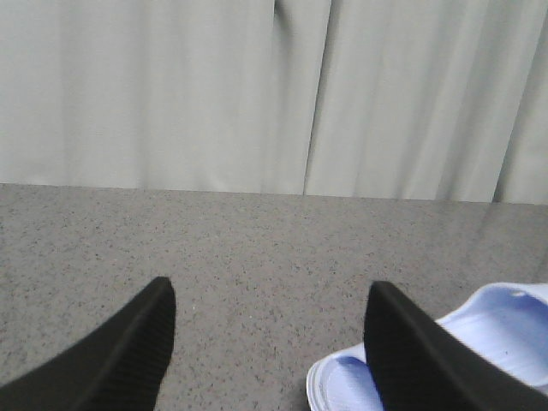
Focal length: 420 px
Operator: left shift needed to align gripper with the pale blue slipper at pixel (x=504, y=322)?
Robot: no
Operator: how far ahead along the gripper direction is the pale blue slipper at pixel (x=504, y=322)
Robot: 7.7 inches
